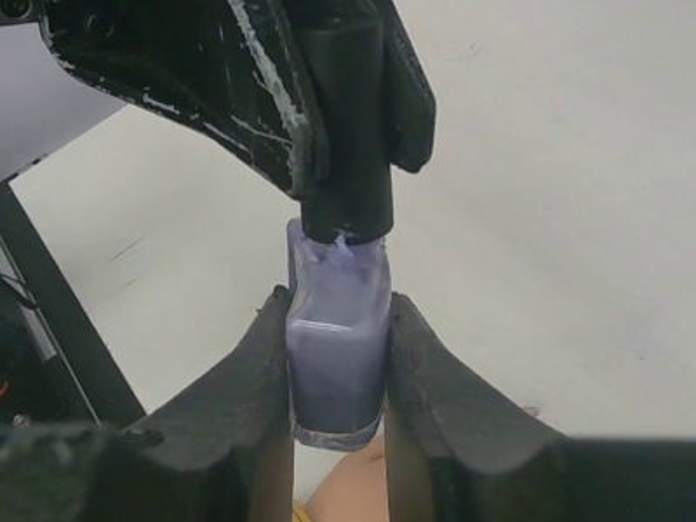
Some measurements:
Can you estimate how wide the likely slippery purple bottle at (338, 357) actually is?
1.7 cm
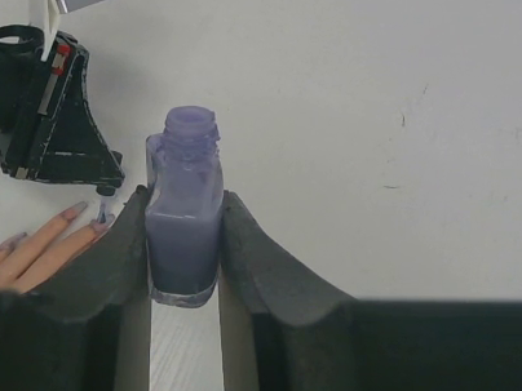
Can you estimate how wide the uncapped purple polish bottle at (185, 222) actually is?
1.8 cm
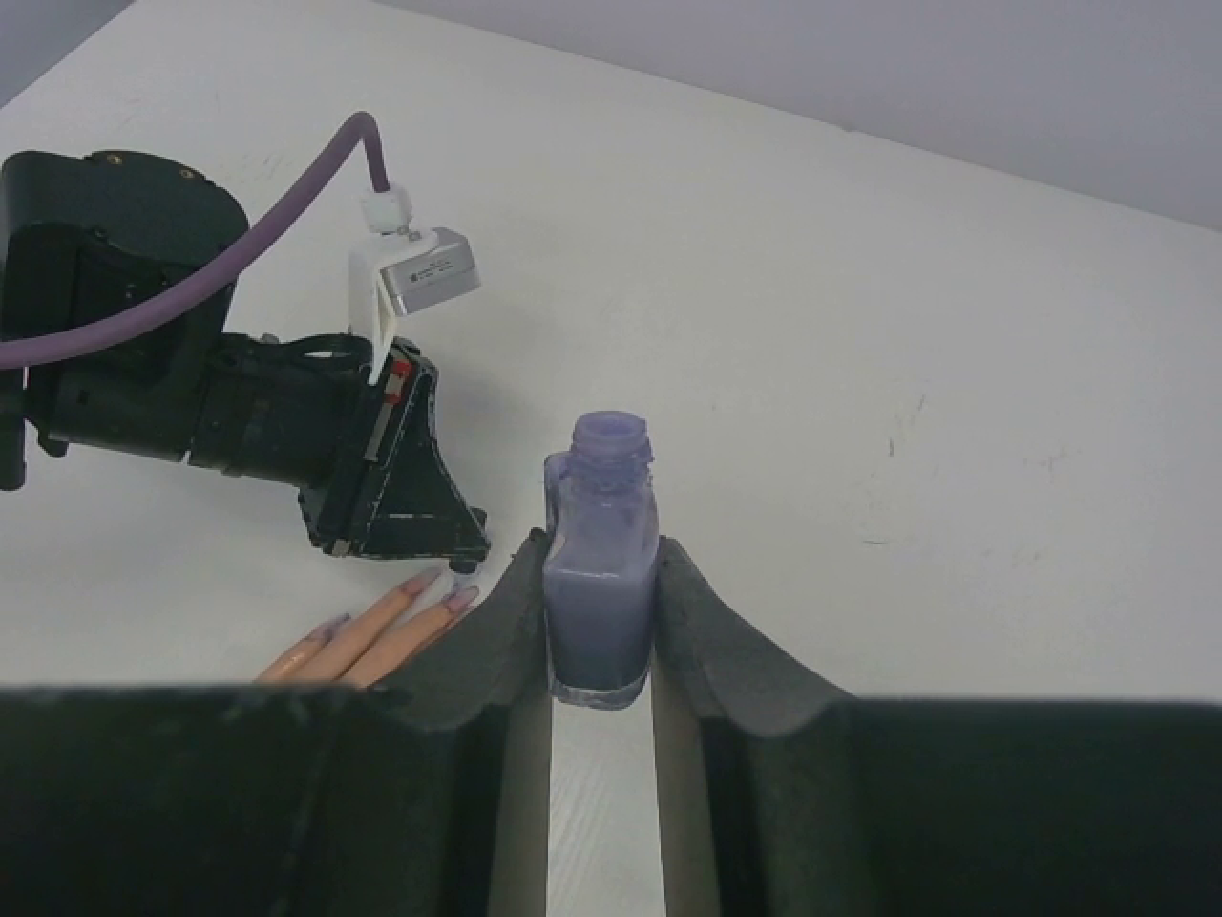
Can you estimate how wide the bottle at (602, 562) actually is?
1.8 cm
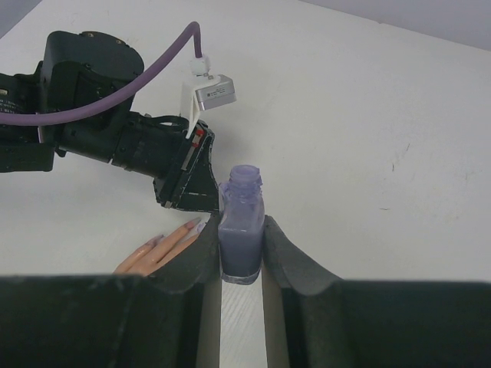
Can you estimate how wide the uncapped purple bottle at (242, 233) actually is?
1.8 cm
